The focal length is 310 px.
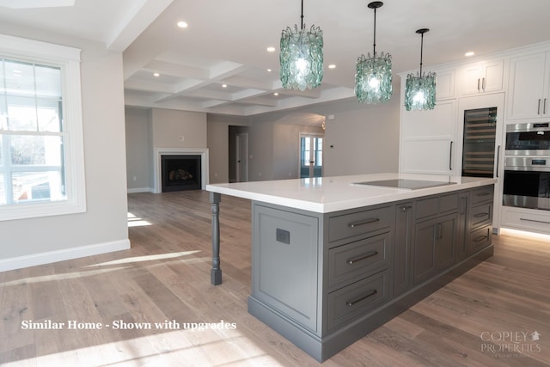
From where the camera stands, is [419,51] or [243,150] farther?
[243,150]

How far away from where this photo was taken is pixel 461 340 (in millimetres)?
1891

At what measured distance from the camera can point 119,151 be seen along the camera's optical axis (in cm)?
365

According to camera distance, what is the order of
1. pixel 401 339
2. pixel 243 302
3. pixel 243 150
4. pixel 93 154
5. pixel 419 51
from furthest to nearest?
pixel 243 150
pixel 419 51
pixel 93 154
pixel 243 302
pixel 401 339

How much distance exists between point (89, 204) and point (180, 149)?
5.91 metres

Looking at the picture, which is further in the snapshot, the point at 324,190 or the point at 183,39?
the point at 183,39

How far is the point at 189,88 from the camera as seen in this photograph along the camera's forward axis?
22.2 ft

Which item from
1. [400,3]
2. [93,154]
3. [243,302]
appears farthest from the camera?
[93,154]

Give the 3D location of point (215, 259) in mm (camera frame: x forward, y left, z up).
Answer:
(2652, 504, -645)

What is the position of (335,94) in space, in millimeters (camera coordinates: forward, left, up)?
(7422, -1430, 2089)

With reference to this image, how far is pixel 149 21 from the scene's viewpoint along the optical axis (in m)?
2.78

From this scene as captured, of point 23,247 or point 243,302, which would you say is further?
point 23,247

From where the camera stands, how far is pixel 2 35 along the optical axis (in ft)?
9.48

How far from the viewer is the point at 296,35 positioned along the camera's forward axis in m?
2.07

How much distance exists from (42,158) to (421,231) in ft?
12.0

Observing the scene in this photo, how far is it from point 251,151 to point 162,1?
9154mm

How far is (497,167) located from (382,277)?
3.35 metres

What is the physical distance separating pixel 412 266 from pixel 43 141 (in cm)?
366

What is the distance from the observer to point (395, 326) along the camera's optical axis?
2.05 meters

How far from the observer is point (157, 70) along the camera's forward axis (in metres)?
5.40

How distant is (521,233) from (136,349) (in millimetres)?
4995

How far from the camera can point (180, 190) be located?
9391mm

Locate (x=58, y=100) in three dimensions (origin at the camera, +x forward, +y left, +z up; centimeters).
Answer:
(328, 226, 86)
